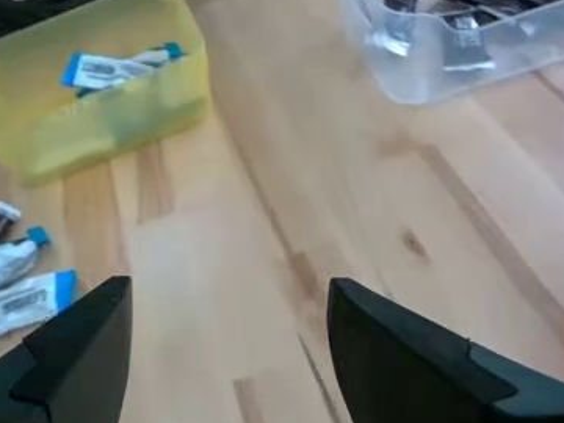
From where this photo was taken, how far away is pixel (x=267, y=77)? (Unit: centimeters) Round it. 43 centimeters
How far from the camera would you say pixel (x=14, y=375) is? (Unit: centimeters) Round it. 6 centimeters
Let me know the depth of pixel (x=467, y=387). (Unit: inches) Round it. 3 inches
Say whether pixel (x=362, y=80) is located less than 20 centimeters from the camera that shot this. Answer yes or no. no
